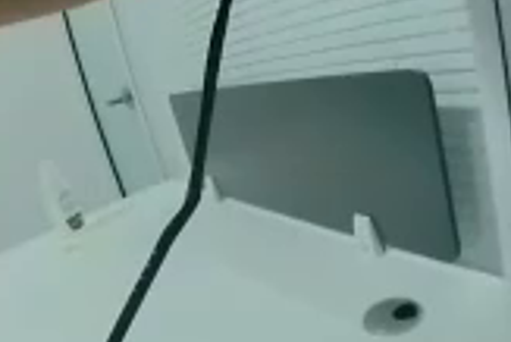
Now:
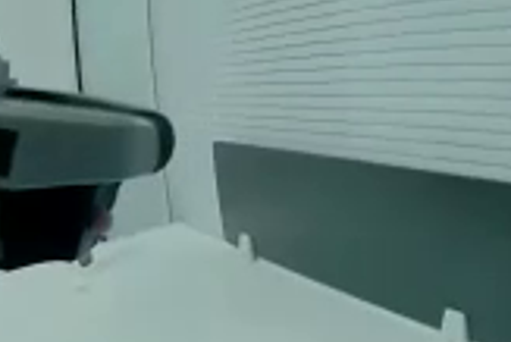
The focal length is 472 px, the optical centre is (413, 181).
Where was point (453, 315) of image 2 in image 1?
[360, 219]
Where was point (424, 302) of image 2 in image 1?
[337, 209]
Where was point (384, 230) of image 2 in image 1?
[297, 146]
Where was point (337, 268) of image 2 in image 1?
[275, 191]
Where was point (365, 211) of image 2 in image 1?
[281, 131]
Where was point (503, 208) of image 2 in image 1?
[376, 100]
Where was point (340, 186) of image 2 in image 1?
[259, 112]
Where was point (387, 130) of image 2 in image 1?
[286, 48]
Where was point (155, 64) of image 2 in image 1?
[123, 36]
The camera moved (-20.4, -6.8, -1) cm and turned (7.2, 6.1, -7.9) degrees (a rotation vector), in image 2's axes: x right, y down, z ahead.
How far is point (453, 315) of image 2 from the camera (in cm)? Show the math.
Match in image 1: (360, 219)
Lens distortion: small
Corrected for the turn = (360, 219) rotated by (-7.2, -6.1, 7.9) degrees = (298, 269)
Parallax in x = 298 - 453 = -155 px
Pixels from centre = 298 - 413 = -115 px
Depth = (focal length * move right - pixels from centre * move ahead) / parallax = (472 * (-20.4) - (-115) * (-1)) / (-155) = (-9628.8 - 115) / (-155) = -9743.8 / (-155) = 62.9 cm
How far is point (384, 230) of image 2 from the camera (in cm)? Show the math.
Match in image 1: (297, 146)
Lens distortion: small
Corrected for the turn = (297, 146) rotated by (-7.2, -6.1, 7.9) degrees = (245, 185)
Parallax in x = 245 - 384 = -139 px
Pixels from centre = 245 - 413 = -168 px
Depth = (focal length * move right - pixels from centre * move ahead) / parallax = (472 * (-20.4) - (-168) * (-1)) / (-139) = (-9628.8 - 168) / (-139) = -9796.8 / (-139) = 70.5 cm
